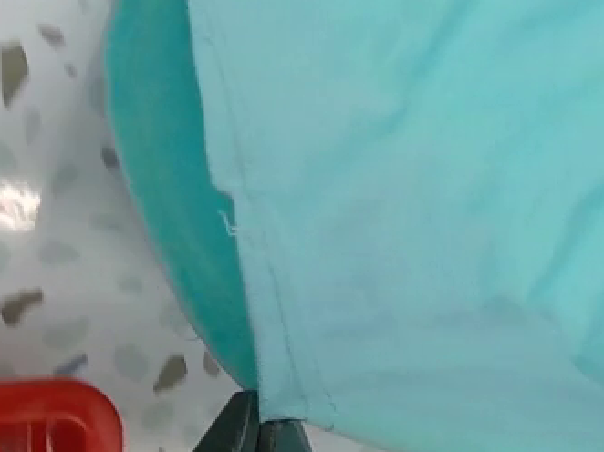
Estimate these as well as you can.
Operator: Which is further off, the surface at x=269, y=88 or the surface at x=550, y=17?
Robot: surface at x=550, y=17
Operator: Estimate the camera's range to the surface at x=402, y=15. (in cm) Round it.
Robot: 39
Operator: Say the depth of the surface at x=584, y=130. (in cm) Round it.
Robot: 46
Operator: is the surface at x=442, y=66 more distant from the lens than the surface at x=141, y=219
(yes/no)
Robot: yes
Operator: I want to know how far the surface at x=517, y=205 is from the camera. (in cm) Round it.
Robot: 43
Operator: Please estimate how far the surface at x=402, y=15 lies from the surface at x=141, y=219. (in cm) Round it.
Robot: 18
